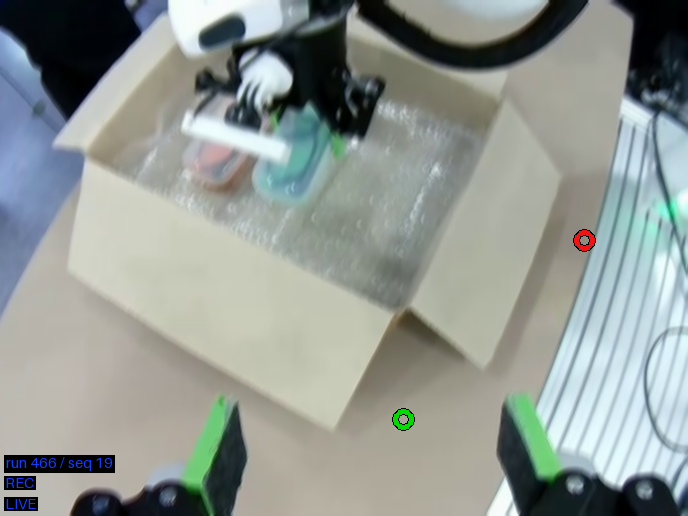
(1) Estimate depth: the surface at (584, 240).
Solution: about 19.6 inches
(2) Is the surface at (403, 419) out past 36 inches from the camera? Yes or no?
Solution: no
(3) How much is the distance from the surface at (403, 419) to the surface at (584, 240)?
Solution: about 11.7 inches
